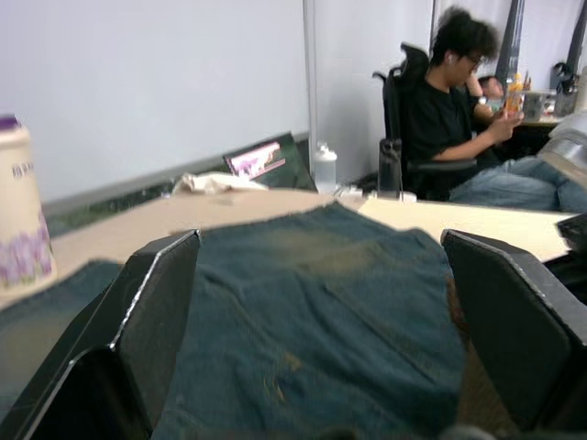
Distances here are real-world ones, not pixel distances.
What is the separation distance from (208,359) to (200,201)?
1.406ft

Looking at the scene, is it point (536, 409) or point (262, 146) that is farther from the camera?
point (262, 146)

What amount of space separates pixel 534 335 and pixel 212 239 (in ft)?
1.441

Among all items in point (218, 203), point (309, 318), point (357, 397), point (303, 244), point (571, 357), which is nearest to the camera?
point (571, 357)

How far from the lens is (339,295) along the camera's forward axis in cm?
35.4

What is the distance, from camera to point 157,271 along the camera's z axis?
0.242 feet

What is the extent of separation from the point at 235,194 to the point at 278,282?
0.361m

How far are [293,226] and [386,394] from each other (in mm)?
312

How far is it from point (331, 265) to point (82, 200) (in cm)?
52.1

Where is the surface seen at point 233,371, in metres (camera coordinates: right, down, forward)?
(-0.044, 0.112, 0.265)

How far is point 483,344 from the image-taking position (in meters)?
0.083

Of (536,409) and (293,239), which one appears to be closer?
(536,409)

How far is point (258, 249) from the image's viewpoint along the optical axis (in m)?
0.456

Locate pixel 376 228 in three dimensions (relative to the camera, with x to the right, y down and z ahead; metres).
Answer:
(0.117, 0.013, 0.514)

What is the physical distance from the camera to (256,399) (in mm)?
242

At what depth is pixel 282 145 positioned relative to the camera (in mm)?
1114

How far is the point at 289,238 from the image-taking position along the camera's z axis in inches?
19.29

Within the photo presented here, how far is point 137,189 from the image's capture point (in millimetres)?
781

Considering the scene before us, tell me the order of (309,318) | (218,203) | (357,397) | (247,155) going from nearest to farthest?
1. (357,397)
2. (309,318)
3. (218,203)
4. (247,155)

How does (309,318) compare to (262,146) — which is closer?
(309,318)

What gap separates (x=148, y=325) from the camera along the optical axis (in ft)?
0.222

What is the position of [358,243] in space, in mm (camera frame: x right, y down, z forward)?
(82, 30, 460)

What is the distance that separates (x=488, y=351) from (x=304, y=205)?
0.549 meters
